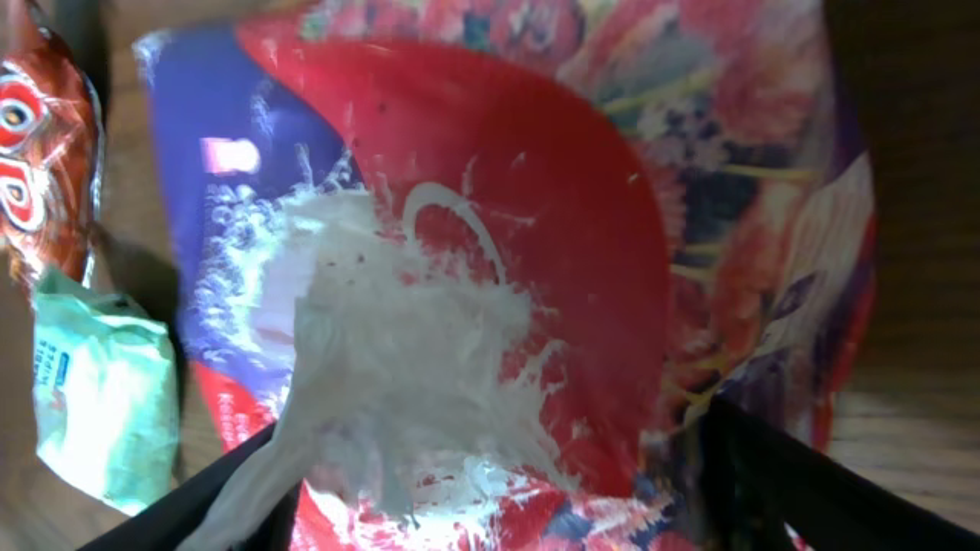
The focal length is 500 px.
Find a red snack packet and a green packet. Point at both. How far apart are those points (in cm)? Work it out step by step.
Red snack packet: pixel (52, 144), depth ≈ 19.6 cm
Green packet: pixel (103, 351), depth ≈ 19.4 cm
Gap across the image ≈ 8.5 cm
Depth gap = 19.6 - 19.4 = 0.2 cm
Straight-line distance = √(gap across the image² + depth gap²) = √(8.5² + 0.2²) = 8.5 cm
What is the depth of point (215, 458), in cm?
23.2
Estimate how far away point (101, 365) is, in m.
0.195
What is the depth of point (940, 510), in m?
0.097
